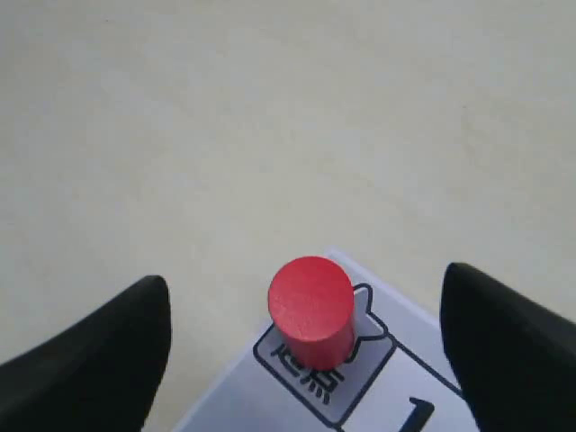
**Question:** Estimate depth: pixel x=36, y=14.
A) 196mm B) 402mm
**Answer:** B)

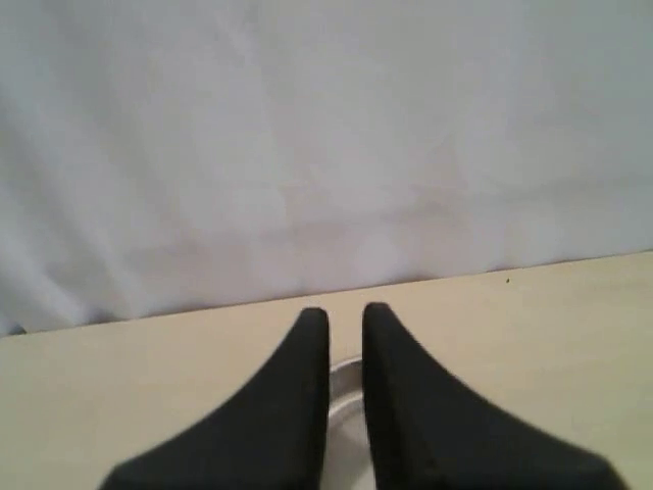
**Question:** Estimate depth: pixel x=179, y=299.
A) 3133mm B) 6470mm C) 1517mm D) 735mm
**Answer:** D)

